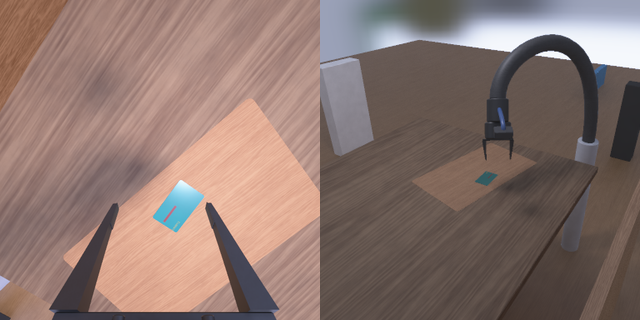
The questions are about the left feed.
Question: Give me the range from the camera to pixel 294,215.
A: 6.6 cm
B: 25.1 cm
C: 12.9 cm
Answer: B

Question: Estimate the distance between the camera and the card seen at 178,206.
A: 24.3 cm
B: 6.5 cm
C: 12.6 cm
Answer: A

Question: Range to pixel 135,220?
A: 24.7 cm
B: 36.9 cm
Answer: A

